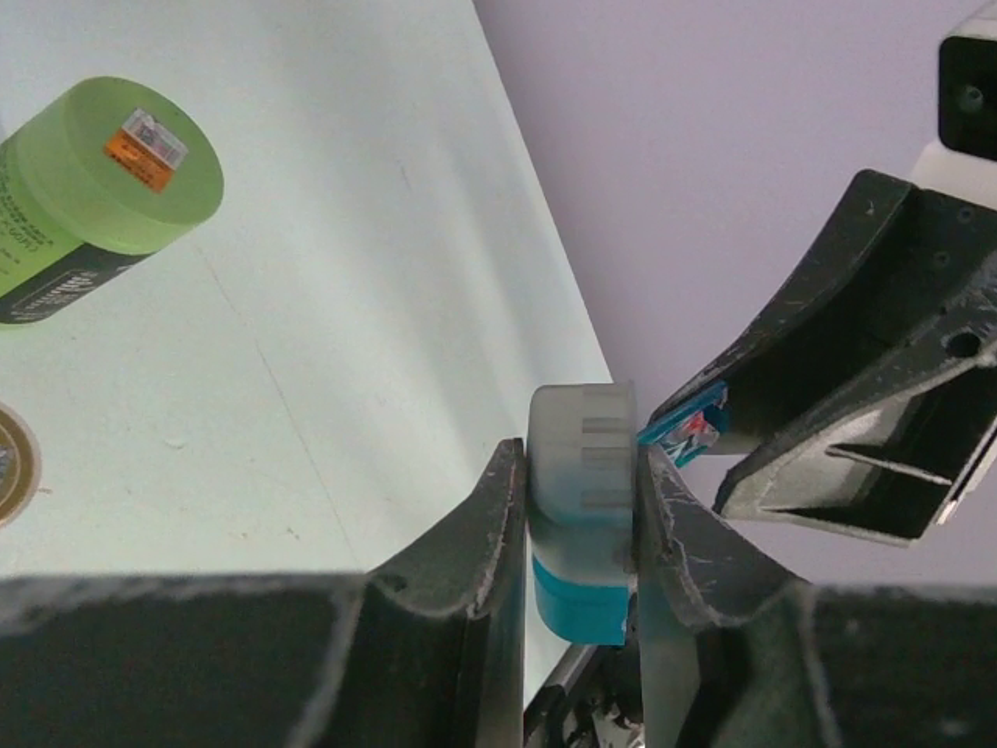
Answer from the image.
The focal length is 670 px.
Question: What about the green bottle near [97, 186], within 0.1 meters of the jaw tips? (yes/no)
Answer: No

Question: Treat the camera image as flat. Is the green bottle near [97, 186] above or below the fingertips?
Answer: Above

